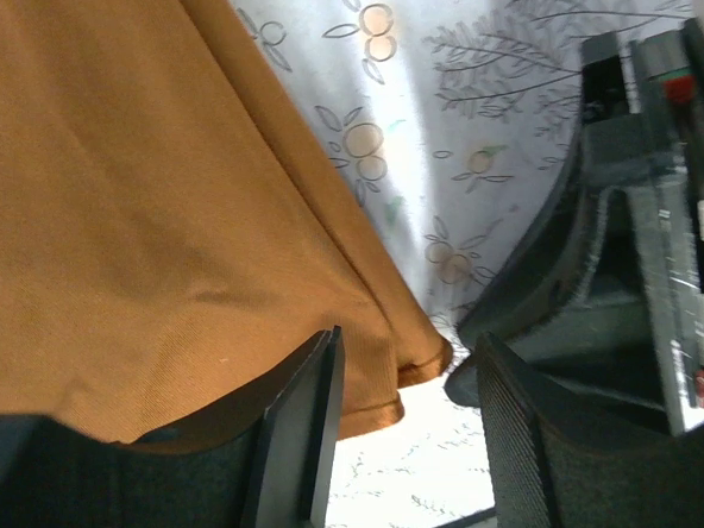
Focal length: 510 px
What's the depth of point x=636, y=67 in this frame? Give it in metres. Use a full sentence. Point x=636, y=67 has a depth from the camera of 0.108 m.
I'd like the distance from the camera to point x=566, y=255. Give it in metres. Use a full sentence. The camera is separated from point x=566, y=255 by 0.124 m.
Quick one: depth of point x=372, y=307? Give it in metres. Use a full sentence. In camera coordinates, point x=372, y=307 has a depth of 0.196 m.
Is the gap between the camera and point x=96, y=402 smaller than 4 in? no
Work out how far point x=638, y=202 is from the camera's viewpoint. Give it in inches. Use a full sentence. Point x=638, y=202 sits 3.6 in from the camera.
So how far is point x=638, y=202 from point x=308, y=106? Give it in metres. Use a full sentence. The segment joining point x=638, y=202 and point x=308, y=106 has a length of 0.108 m.
